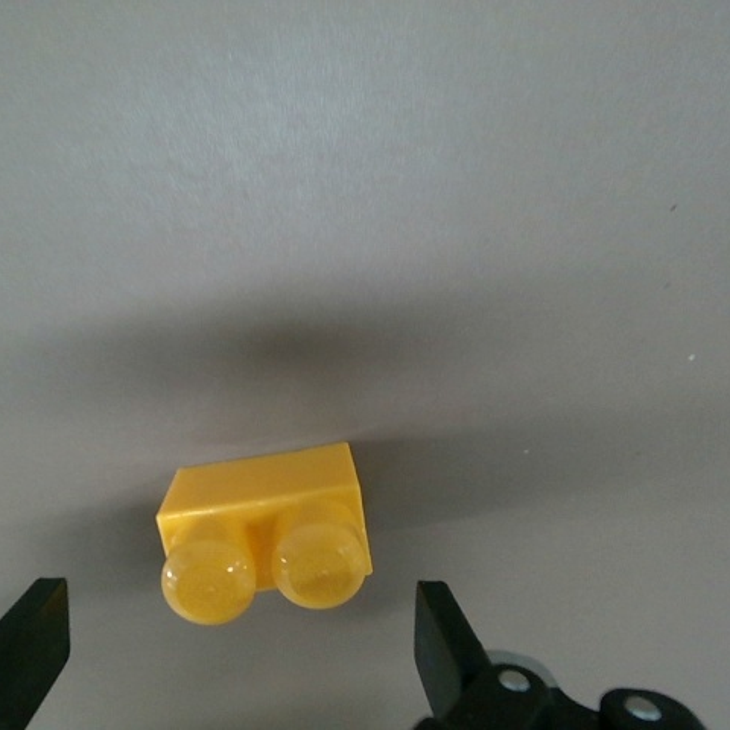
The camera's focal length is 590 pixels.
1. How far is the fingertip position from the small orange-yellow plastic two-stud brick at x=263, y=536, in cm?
2.0 centimeters
